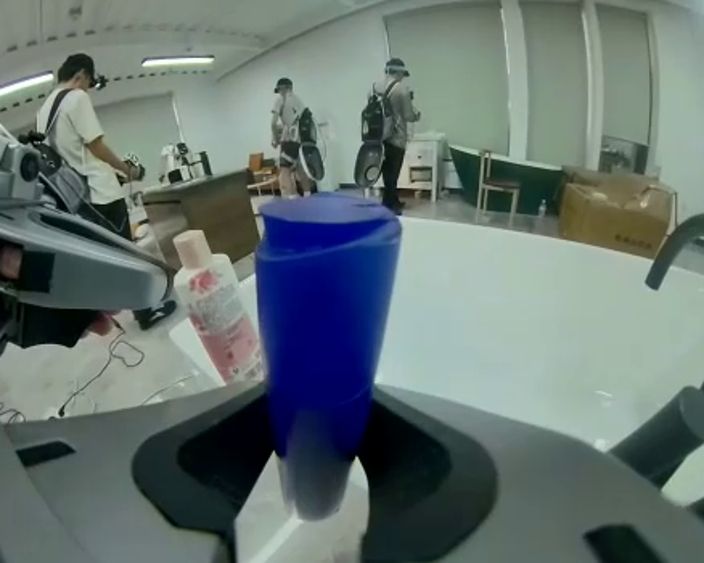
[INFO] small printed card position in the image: not found
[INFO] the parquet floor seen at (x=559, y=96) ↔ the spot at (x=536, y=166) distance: no parquet floor in this image
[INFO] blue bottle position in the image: (x=325, y=322)
